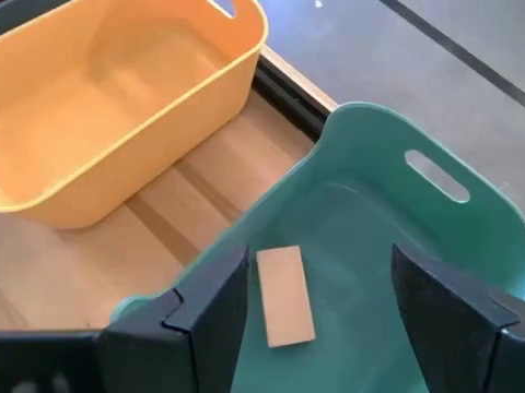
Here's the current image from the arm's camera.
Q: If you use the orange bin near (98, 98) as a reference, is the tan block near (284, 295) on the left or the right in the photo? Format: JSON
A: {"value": "right"}
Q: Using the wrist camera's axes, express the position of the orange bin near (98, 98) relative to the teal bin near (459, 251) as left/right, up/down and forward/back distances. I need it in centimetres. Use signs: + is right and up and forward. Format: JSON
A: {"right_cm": -26.8, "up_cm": 11.6, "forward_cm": 4.3}
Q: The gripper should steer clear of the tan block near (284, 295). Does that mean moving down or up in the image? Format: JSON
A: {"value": "up"}
